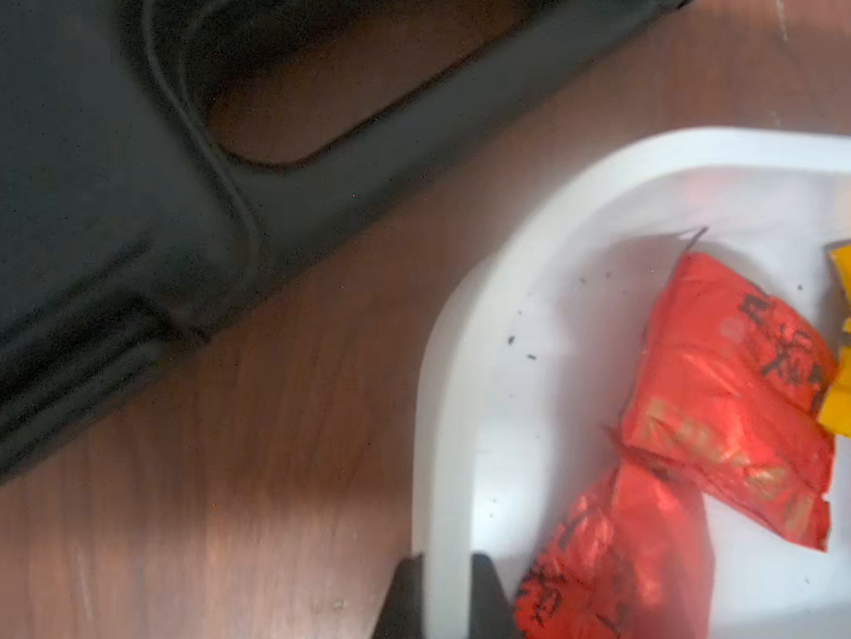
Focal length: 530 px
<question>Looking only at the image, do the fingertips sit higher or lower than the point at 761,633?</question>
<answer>higher</answer>
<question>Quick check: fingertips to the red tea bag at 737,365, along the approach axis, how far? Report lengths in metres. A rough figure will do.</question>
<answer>0.05 m</answer>
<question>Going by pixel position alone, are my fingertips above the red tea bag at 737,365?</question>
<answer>no</answer>
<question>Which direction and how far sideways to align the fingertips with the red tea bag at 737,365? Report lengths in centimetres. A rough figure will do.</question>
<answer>8 cm to the right</answer>
